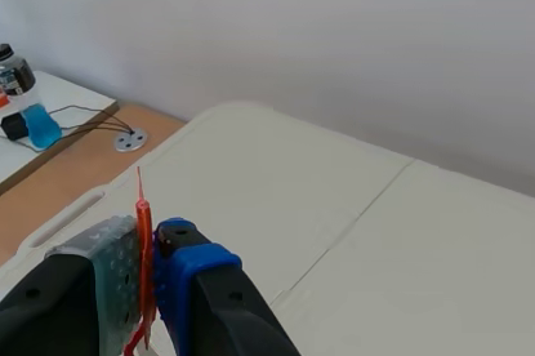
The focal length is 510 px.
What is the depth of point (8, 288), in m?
0.520
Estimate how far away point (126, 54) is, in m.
1.056
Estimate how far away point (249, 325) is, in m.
0.081
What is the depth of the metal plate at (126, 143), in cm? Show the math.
Real size: about 7.3 cm
Edges: (115, 146), (147, 134)
Size in the image = sqrt((147 - 115)^2 + (146 - 134)^2) = 34 px
Distance from the camera = focal length * real size / size in the image = 510 * 7.3 / 34 = 109.5 cm
